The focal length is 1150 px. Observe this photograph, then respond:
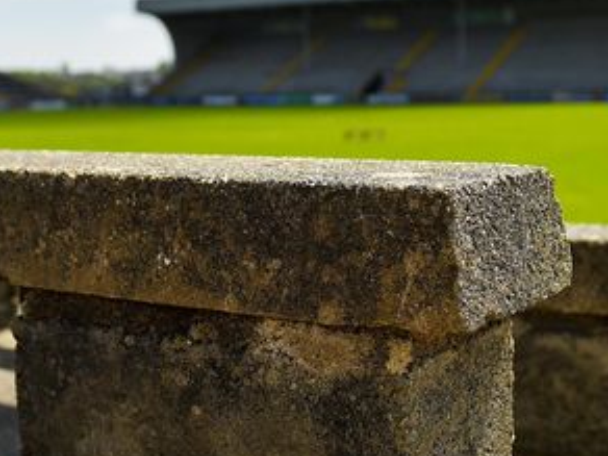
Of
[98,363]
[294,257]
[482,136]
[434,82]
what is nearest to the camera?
[294,257]

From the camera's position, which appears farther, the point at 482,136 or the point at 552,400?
the point at 482,136

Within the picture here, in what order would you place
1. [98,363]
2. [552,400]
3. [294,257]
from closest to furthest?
[294,257] < [98,363] < [552,400]

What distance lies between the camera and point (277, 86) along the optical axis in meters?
63.6

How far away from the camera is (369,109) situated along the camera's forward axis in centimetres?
5218

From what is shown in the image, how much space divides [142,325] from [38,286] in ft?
0.84

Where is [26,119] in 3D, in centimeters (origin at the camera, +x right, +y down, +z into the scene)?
(-1361, -529, 5613)

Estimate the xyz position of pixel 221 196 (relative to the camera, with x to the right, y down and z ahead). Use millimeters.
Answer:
(-155, -58, 2162)

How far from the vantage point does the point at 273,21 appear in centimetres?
7223

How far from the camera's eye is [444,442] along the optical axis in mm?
2129

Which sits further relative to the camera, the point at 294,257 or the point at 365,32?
the point at 365,32

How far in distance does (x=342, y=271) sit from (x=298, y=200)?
0.16m

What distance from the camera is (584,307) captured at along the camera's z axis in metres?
3.38

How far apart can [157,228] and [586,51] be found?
186ft

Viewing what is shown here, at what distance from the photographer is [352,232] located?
78.9 inches

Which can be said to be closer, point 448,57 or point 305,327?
point 305,327

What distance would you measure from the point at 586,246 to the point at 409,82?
57.0 meters

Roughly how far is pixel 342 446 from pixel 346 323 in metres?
0.25

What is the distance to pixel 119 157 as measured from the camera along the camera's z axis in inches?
103

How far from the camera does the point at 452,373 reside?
2138 millimetres

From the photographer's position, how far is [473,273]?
197 centimetres

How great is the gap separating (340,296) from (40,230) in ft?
2.46

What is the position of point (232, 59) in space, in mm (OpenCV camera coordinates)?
(-4381, -10230, 70136)
